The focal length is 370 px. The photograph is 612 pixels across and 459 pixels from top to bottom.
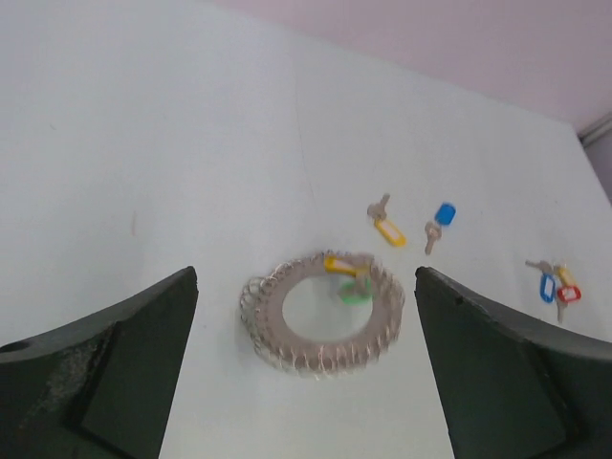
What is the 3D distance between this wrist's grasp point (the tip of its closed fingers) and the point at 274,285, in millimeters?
243

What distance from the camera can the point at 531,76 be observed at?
2.322 ft

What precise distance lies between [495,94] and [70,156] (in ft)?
2.44

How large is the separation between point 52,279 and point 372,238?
33.9cm

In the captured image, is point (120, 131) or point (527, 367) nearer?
point (527, 367)

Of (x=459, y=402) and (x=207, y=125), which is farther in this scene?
(x=207, y=125)

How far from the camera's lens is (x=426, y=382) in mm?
411

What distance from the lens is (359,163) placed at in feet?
1.72

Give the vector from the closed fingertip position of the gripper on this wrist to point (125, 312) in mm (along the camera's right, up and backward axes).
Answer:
(-47, -3, 51)

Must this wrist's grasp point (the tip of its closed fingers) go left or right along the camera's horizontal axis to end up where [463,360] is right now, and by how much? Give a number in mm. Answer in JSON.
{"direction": "right", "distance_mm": 46}

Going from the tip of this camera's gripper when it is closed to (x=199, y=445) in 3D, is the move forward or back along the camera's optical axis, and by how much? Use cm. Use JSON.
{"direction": "forward", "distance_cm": 15.5}

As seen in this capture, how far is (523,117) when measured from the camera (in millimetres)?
774

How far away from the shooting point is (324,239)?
44.3cm

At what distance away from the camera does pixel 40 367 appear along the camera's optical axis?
0.06m

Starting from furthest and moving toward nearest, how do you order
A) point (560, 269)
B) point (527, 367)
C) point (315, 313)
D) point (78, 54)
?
1. point (560, 269)
2. point (78, 54)
3. point (315, 313)
4. point (527, 367)

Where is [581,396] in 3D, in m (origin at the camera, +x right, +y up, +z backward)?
(0.044, -0.027, -0.060)

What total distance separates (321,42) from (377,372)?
51.7cm

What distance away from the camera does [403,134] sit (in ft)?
1.94

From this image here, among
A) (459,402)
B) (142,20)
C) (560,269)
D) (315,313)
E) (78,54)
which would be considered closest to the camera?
(459,402)

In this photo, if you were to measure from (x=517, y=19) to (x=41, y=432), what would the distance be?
0.77 m

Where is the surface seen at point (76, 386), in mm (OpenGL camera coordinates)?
(-46, -31, -74)

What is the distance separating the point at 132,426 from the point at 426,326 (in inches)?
3.99

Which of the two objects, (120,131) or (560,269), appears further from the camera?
(560,269)

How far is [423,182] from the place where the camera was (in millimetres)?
559

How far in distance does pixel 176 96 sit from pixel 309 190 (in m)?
0.20

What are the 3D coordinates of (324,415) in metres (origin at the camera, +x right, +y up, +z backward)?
(0.015, -0.174, -0.353)

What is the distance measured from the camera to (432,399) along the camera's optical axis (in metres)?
0.41
